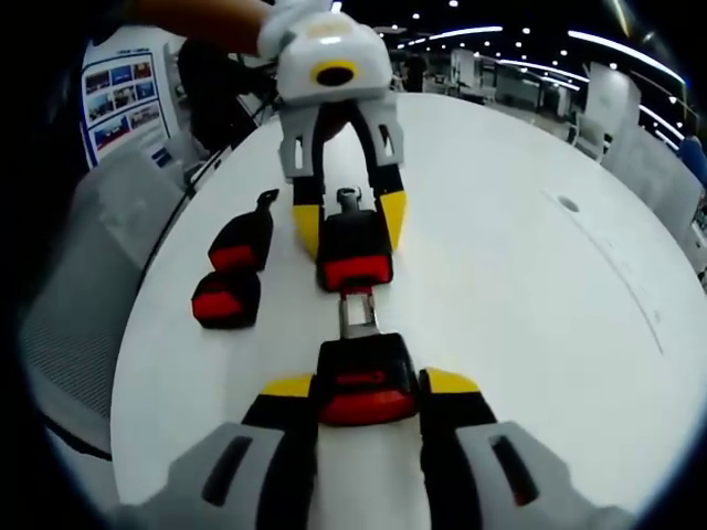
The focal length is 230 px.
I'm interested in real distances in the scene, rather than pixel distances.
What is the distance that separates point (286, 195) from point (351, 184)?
85 mm

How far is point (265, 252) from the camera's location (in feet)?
0.643

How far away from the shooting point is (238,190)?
319mm

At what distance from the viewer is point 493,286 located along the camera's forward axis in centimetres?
15.8

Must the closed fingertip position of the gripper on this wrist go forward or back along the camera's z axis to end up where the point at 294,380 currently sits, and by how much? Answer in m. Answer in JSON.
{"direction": "back", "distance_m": 0.034}

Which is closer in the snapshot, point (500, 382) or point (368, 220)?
point (500, 382)

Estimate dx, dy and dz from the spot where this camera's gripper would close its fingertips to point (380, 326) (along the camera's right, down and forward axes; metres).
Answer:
(0.009, -0.025, 0.022)

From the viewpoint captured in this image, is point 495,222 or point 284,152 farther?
point 495,222

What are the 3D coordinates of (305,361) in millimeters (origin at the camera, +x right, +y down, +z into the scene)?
(-34, 58, 135)

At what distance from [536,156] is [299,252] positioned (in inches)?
20.92

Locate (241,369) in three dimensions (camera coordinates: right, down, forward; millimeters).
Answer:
(-80, 67, 132)

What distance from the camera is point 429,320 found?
14.7 centimetres

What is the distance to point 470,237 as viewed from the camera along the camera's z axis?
19.6cm

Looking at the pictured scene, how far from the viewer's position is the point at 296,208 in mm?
168

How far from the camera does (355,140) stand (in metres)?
0.417

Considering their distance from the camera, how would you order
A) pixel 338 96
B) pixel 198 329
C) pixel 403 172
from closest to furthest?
pixel 338 96
pixel 198 329
pixel 403 172

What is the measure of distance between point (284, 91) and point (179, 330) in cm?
20.5

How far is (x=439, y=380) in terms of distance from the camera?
9.0 centimetres

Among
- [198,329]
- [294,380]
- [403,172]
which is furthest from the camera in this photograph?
[403,172]

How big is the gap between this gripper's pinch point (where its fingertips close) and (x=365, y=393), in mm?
30

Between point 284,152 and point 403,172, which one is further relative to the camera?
point 403,172

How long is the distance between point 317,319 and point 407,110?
2.569 feet

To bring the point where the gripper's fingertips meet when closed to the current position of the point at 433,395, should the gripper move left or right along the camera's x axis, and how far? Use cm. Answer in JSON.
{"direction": "right", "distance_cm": 2.5}

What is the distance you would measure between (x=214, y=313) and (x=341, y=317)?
92mm

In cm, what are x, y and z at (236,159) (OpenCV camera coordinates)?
(-29.5, -26.4, 45.6)

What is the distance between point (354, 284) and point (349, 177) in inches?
7.60

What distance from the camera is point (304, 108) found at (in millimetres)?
142
